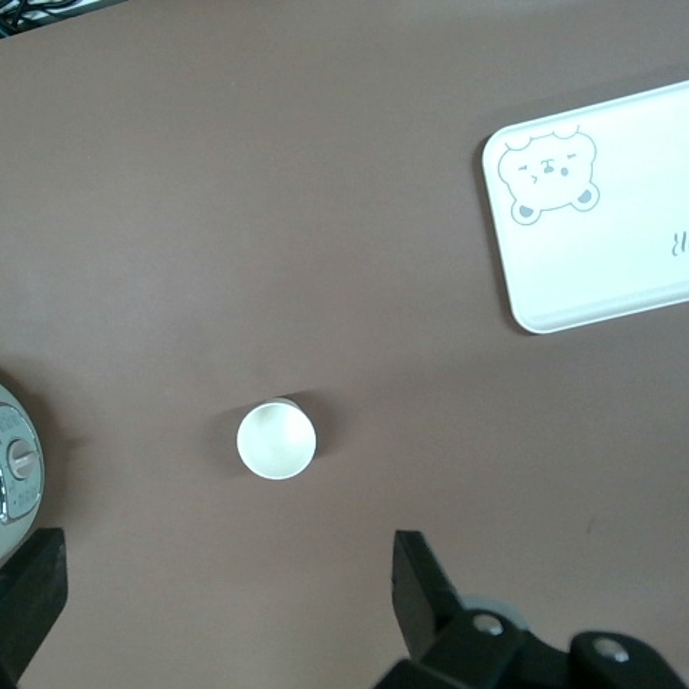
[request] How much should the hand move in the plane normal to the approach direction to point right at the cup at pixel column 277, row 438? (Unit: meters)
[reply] 0.023 meters to the right, 0.057 meters down
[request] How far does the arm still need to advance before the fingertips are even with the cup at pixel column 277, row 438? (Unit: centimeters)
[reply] 37.9 centimeters
